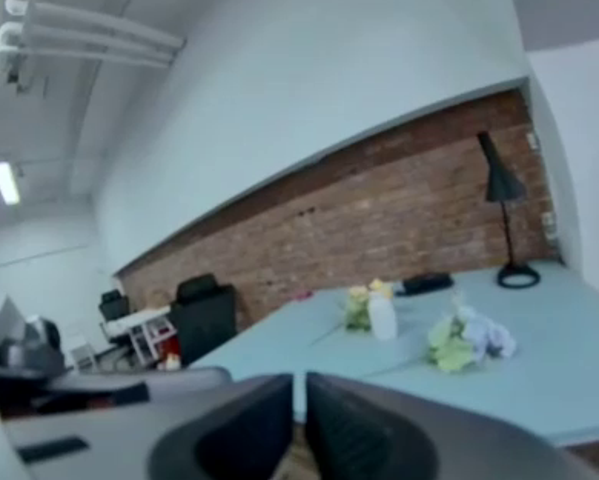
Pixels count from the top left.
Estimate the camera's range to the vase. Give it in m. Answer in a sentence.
Its depth is about 0.56 m.
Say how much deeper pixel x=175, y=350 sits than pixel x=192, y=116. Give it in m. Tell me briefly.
By about 0.51 m.
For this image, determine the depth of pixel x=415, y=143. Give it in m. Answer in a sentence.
The camera is 0.90 m from pixel x=415, y=143.
